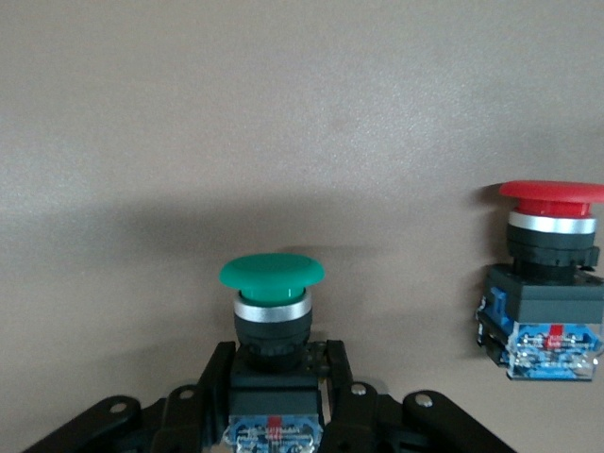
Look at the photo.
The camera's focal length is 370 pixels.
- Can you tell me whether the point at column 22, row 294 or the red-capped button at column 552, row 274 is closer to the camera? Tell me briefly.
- the red-capped button at column 552, row 274
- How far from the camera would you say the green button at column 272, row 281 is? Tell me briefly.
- Estimated at 4.8 inches.
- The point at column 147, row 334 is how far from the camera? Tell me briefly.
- Roughly 6.6 inches from the viewpoint.
